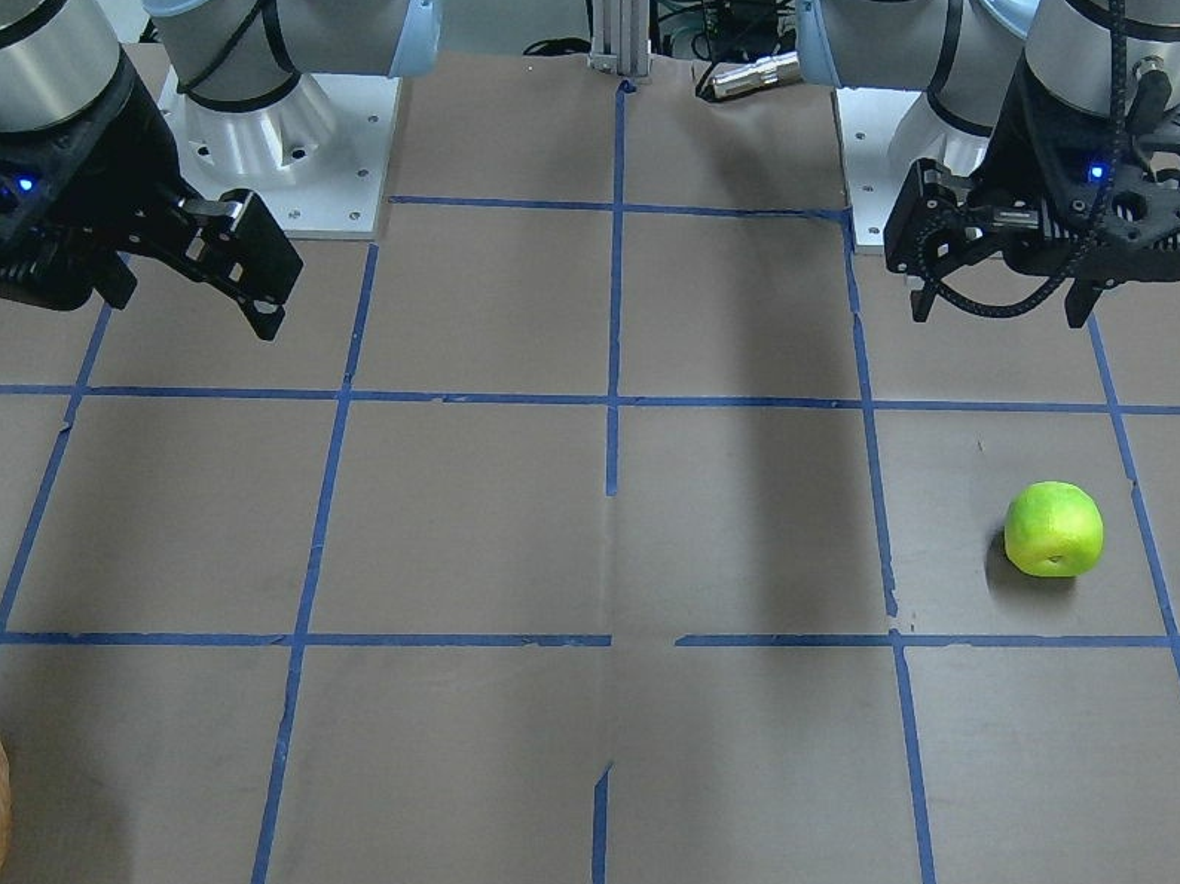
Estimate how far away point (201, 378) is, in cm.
95.5
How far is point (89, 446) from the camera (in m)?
0.919
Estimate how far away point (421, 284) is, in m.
1.030
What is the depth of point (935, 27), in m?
0.940
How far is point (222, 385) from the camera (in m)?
0.953
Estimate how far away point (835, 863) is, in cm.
77.2
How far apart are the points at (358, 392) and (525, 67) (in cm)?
47.1
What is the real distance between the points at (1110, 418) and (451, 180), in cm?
71.4
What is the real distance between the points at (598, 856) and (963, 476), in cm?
46.2
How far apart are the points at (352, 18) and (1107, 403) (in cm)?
77.6
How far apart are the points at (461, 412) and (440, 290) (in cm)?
15.3
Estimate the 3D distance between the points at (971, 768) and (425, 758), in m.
0.425
